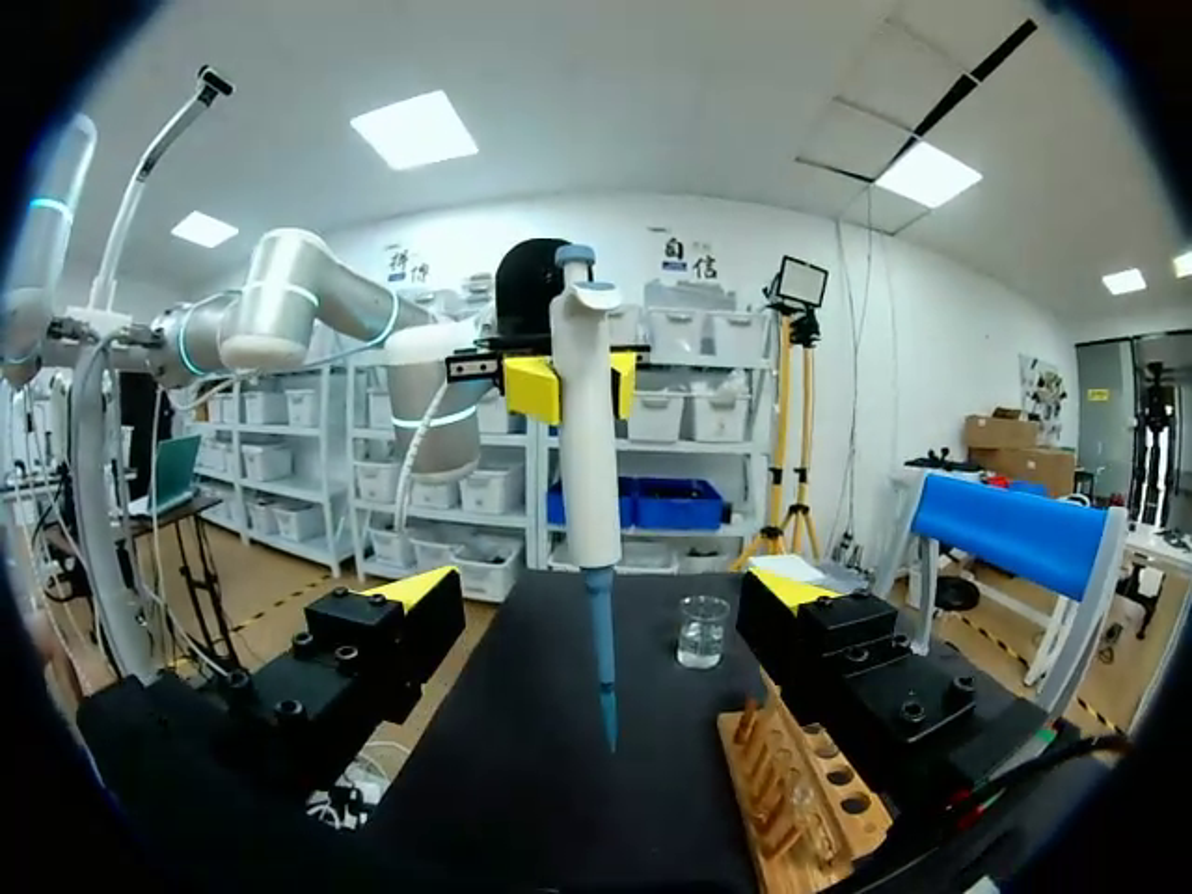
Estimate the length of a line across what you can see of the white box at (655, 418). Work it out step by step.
True size ~ 22.6 cm
Edge pixels: (654, 439), (657, 391)
Apparent size = sqrt((657 - 654)**2 + (439 - 391)**2) = 48 px
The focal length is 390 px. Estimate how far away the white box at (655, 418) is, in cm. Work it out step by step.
Depth = focal length * true size / apparent size = 390 * 22.6 / 48 = 183.6 cm
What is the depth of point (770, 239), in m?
2.314
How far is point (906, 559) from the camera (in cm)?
218.9
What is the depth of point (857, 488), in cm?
234.3
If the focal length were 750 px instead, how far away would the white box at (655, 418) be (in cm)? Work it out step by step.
Depth = focal length * true size / apparent size = 750 * 22.6 / 48 = 353.1 cm
